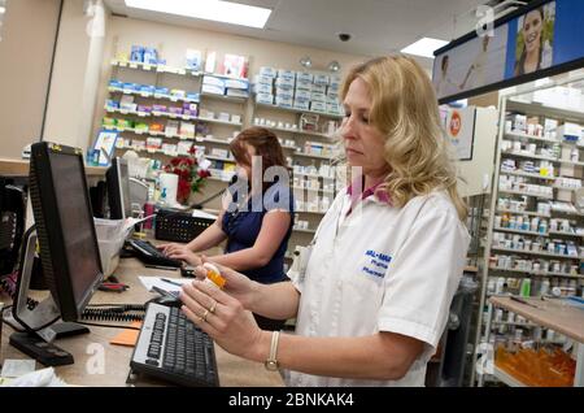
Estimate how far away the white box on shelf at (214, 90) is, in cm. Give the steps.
Edge pixels: (201, 88), (224, 91)
Real span parallel to the image plane ≈ 31.2 cm
Apparent span = √((224 - 201)² + (91 - 88)²) = 23 px
Focal length ≈ 500 px
Depth = focal length · real span / apparent span = 500 · 31.2 / 23 = 678.3 cm
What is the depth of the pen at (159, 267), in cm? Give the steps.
Edge pixels: (144, 266), (177, 269)
Real span parallel to the image plane ≈ 15.1 cm
Apparent span = √((177 - 144)² + (269 - 266)²) = 33 px
Depth = focal length · real span / apparent span = 500 · 15.1 / 33 = 228.8 cm
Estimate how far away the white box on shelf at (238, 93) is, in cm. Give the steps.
Edge pixels: (225, 92), (248, 94)
Real span parallel to the image plane ≈ 30.8 cm
Apparent span = √((248 - 225)² + (94 - 92)²) = 23 px
Depth = focal length · real span / apparent span = 500 · 30.8 / 23 = 669.6 cm
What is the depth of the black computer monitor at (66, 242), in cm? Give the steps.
Edge pixels: (44, 141), (76, 321)
Real span parallel to the image plane ≈ 33.6 cm
Apparent span = √((76 - 44)² + (321 - 141)²) = 183 px
Depth = focal length · real span / apparent span = 500 · 33.6 / 183 = 91.8 cm
